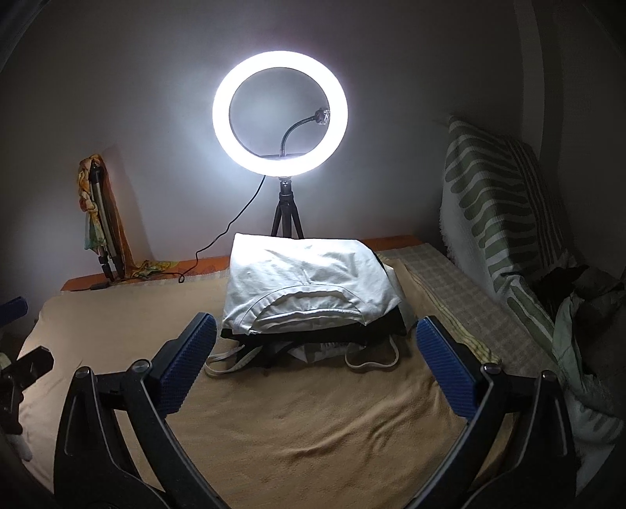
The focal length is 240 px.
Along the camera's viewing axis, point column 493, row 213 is 49 centimeters out.
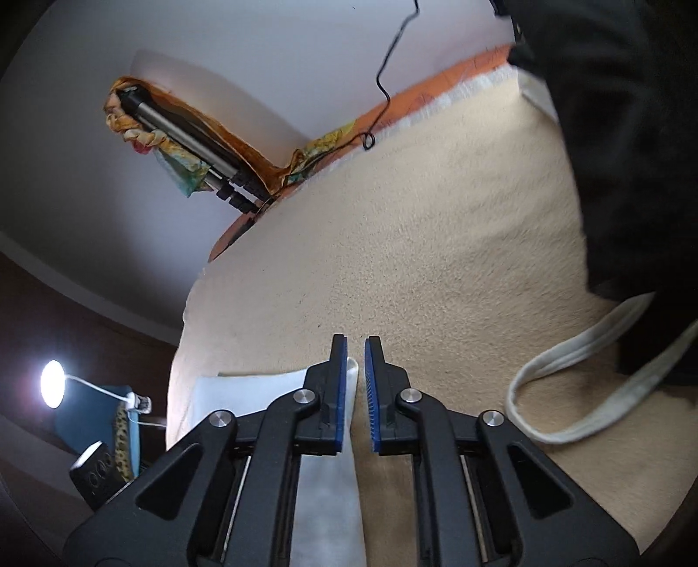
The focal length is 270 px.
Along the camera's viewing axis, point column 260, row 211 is 40 centimeters out.
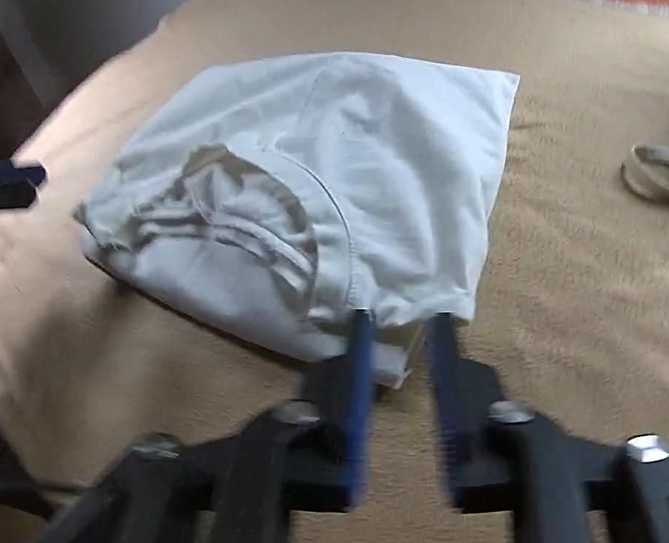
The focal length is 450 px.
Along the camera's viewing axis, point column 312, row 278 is 20 centimeters out.
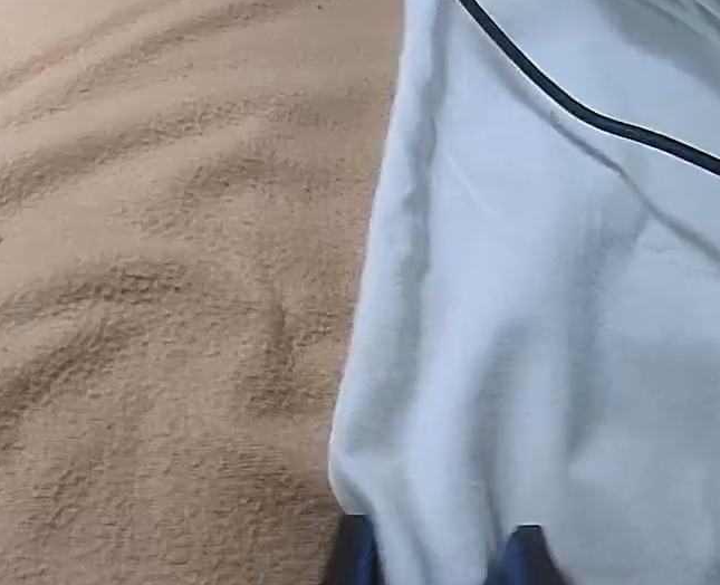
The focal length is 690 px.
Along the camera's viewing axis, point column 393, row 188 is 17 centimeters out.
